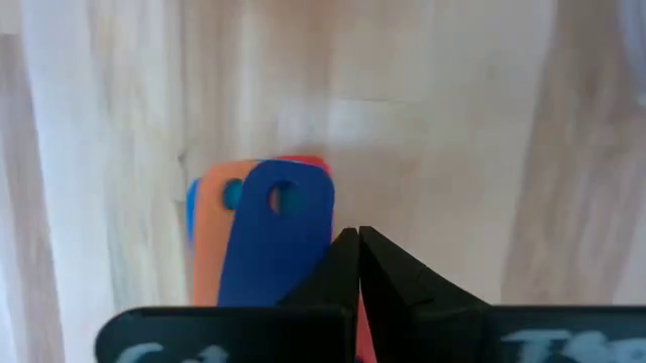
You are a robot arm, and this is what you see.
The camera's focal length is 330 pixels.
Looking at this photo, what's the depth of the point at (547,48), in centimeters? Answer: Somewhere near 13.3 centimeters.
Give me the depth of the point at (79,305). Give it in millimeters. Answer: Roughly 216 millimeters.
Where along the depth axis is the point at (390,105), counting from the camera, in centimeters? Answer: It's roughly 15.1 centimeters from the lens.
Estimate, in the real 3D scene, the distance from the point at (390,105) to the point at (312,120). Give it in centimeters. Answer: That's roughly 3.8 centimeters.
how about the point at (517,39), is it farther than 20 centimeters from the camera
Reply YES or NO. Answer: NO.
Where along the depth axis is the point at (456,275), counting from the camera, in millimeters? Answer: 158 millimeters from the camera.
